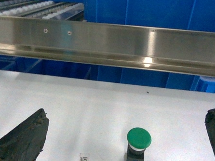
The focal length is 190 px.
**The green mushroom-capped push-button located at (138, 138) — depth in mm? Digits only.**
300

**What's the camera's distance to the spot at (27, 138) in mm? Digits only.**
80

**The spot at (39, 89) and the green mushroom-capped push-button located at (138, 138): distance in mm? Digits only.**
308

**Quick one: depth of the spot at (39, 89) in mm? Digits only.**
501

**What is the distance between the camera and the spot at (126, 105) in mm? Digits only.**
463

**I need to know: is the spot at (129, 158) nearer the camera than the spot at (152, 98) is? Yes or no?**
Yes

**What's the camera depth reading for the spot at (107, 25) in mm? Digits only.**
399

**The spot at (152, 98) is how far from the spot at (27, 138) in mm? Digits only.**
430

